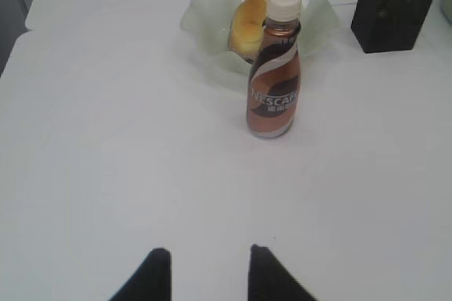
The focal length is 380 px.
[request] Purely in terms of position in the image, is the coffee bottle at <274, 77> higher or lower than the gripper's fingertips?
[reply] Higher.
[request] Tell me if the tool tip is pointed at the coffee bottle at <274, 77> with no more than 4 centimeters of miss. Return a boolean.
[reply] false
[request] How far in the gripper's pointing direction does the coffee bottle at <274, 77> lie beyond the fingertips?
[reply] 31 centimeters forward.
